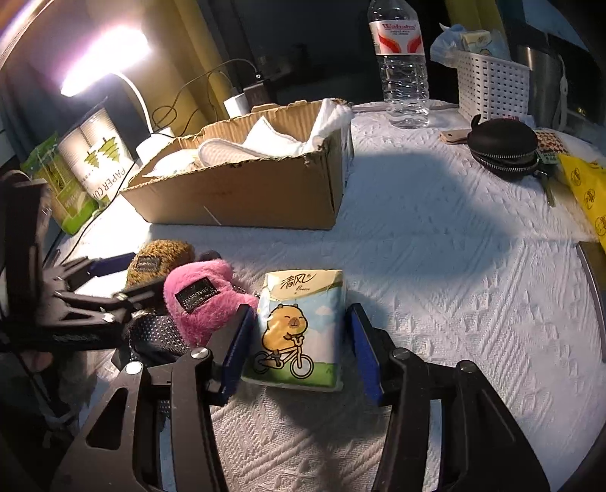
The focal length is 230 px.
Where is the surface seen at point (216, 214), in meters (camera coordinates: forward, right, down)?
(0.199, -0.074, -0.030)

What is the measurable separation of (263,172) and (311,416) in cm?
14.2

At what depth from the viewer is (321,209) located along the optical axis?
15.7 centimetres

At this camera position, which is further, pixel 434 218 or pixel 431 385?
pixel 434 218

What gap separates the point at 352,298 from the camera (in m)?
0.135

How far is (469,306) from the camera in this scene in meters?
0.105

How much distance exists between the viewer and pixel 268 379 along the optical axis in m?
0.093

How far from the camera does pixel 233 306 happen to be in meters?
0.126

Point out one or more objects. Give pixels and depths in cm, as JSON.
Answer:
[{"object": "box", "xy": [242, 197], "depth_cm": 16.7}, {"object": "tissue pack", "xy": [299, 329], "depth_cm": 10.4}]

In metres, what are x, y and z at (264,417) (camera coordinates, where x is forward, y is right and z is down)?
(0.100, -0.019, 0.091)

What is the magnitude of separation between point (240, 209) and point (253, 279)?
2.27 inches

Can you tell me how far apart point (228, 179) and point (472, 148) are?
0.229 metres

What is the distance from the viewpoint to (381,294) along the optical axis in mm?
130

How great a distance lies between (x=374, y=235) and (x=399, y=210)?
33 mm

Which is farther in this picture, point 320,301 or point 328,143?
point 328,143

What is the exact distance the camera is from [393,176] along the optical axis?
199 millimetres

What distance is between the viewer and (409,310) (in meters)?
0.118
